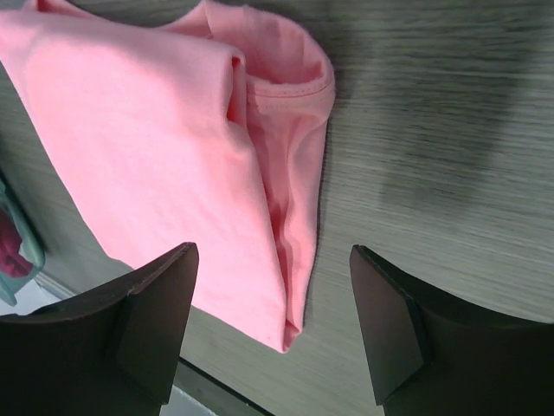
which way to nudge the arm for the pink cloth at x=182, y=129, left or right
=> left
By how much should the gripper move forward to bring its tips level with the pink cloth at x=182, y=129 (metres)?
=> 0.047 metres
